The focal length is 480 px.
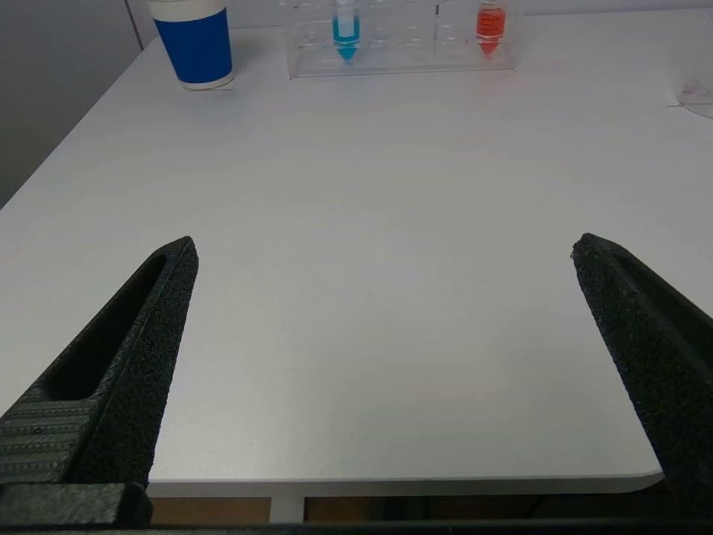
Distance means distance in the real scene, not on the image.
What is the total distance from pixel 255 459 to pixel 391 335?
0.307ft

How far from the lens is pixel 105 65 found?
0.730 metres

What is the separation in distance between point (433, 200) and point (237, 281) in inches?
5.86

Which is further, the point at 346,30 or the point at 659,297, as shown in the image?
the point at 346,30

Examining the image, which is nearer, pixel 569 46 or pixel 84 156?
pixel 84 156

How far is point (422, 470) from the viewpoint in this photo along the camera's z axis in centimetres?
21.0

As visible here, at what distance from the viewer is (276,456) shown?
0.218 metres

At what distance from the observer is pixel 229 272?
30.3 centimetres

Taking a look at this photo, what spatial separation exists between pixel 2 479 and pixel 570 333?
253 mm

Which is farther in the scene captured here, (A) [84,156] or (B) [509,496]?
(A) [84,156]

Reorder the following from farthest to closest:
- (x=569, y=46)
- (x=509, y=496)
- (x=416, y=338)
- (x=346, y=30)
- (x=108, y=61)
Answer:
(x=108, y=61), (x=569, y=46), (x=346, y=30), (x=416, y=338), (x=509, y=496)

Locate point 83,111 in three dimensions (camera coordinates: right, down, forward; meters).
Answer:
(-0.455, -0.259, 0.786)

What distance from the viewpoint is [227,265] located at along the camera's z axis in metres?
0.307

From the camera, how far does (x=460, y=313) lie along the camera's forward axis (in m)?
0.271

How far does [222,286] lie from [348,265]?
0.079 metres

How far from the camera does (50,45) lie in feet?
2.320

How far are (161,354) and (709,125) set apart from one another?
47.2cm

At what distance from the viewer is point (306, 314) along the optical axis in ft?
0.902

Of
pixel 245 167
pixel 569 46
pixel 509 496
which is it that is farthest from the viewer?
pixel 569 46

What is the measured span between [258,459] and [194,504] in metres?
0.038

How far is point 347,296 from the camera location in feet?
0.931

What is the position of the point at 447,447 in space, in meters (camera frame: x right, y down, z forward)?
(0.041, 0.081, 0.217)

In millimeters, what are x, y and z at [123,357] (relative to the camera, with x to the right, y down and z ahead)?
(-40, 15, 82)
